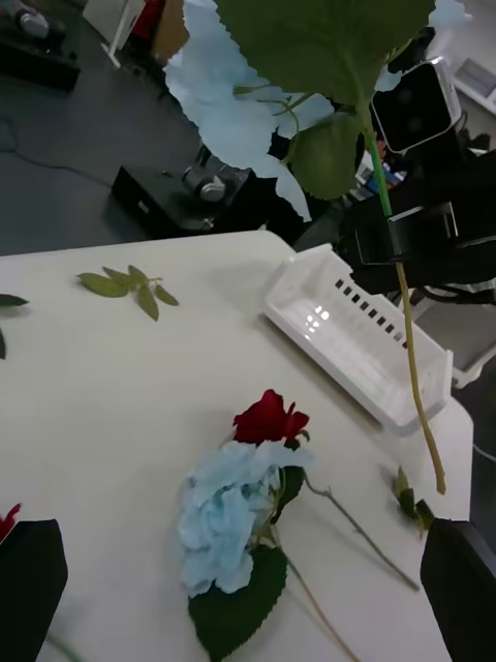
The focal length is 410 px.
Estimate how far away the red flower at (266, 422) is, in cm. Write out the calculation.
Real span ~ 4.9 cm
Opposite edges: (253, 406), (281, 439)
Span in pixels = sqrt((281 - 253)**2 + (439 - 406)**2) = 43 px
Distance from the camera = focal length * real span / span in pixels = 410 * 4.9 / 43 = 46.7 cm
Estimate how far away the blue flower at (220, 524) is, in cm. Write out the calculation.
Real span ~ 14.8 cm
Opposite edges: (188, 590), (261, 444)
Span in pixels = sqrt((261 - 188)**2 + (590 - 444)**2) = 163 px
Distance from the camera = focal length * real span / span in pixels = 410 * 14.8 / 163 = 37.2 cm
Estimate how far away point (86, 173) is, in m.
2.447
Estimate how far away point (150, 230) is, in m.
2.315
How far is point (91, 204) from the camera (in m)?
2.236
